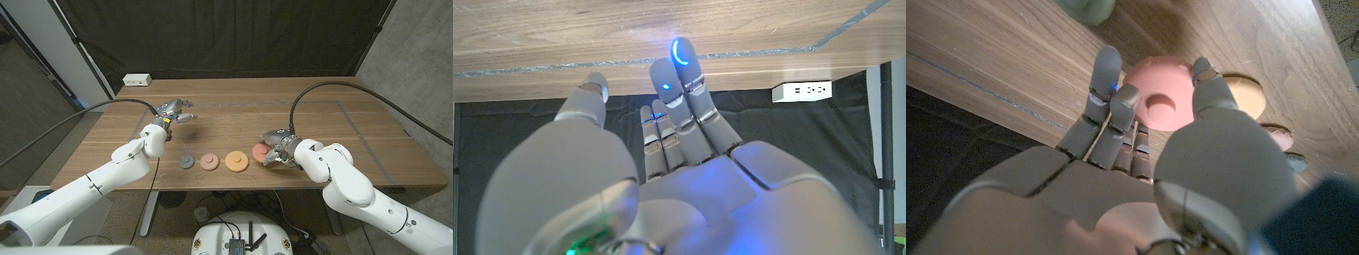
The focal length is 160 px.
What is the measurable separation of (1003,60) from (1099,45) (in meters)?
0.19

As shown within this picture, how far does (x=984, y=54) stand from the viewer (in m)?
0.27

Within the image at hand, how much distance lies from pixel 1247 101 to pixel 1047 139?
596 millimetres

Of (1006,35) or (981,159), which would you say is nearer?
(1006,35)

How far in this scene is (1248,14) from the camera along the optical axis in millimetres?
137

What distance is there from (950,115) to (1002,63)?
0.44 metres

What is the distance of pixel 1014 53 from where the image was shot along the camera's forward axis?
9.76 inches

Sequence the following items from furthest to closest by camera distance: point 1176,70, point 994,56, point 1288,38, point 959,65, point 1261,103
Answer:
1. point 959,65
2. point 994,56
3. point 1261,103
4. point 1288,38
5. point 1176,70

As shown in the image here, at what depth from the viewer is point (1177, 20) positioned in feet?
0.50

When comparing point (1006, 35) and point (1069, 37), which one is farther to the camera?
point (1006, 35)

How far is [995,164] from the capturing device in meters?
0.54

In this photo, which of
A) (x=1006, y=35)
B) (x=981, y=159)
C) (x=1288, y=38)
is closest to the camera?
(x=1288, y=38)

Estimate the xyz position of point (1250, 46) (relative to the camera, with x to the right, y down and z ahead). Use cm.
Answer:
(11.5, -7.9, 15.6)

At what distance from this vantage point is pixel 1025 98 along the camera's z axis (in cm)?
35.9

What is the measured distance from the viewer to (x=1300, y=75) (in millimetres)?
167

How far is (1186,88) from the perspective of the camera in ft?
0.40

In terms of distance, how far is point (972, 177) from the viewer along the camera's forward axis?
0.50 meters

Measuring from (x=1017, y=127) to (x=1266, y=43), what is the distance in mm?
663

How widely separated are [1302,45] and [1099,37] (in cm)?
20.3

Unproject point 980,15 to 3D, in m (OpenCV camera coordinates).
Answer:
(-0.201, -0.141, 0.205)

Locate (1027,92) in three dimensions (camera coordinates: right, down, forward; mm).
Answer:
(-229, -80, 336)

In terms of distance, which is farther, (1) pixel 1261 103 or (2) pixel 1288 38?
(1) pixel 1261 103

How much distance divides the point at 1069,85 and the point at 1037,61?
5.5cm
